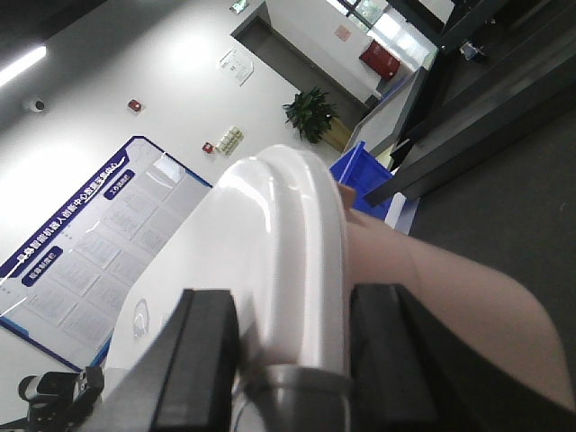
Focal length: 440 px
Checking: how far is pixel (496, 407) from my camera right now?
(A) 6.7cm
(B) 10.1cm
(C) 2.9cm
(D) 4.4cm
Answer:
(A)
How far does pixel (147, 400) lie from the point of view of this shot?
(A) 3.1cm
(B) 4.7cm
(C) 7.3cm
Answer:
(C)
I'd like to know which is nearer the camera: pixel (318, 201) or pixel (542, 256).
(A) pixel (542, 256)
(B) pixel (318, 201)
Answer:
(B)
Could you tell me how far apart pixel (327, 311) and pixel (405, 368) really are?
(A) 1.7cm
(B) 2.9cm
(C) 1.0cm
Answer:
(B)
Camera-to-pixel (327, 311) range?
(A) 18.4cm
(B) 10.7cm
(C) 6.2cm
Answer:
(B)
